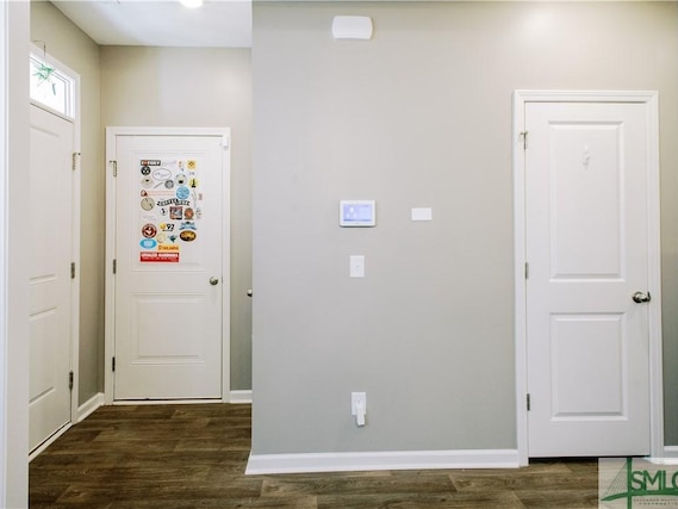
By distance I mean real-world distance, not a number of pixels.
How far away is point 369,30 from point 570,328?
2049 mm

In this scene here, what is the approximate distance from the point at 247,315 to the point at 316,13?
7.09 ft

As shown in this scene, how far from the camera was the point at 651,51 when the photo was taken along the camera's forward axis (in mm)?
2296

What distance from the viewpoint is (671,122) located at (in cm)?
228

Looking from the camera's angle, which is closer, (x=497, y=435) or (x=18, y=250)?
(x=18, y=250)

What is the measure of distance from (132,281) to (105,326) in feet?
1.33

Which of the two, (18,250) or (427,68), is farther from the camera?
(427,68)

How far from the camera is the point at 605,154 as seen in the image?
2275 mm

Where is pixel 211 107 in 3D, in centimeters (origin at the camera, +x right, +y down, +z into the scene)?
(-101, -116, 313)

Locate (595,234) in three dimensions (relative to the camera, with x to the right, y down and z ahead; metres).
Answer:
(1.48, -0.12, 2.28)

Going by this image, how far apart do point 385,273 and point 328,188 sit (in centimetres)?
58

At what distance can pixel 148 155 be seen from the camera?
3102 mm

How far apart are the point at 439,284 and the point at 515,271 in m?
0.45

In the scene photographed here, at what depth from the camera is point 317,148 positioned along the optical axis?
2.25 meters

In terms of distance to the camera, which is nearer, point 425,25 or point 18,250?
point 18,250

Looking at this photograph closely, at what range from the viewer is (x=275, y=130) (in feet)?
7.31

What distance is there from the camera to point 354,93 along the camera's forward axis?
224 centimetres

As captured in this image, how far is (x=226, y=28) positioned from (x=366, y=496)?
310 cm

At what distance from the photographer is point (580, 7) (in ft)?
7.43

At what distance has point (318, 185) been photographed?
2.25 metres

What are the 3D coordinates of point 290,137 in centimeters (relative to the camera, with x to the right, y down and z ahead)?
(-28, -66, 223)
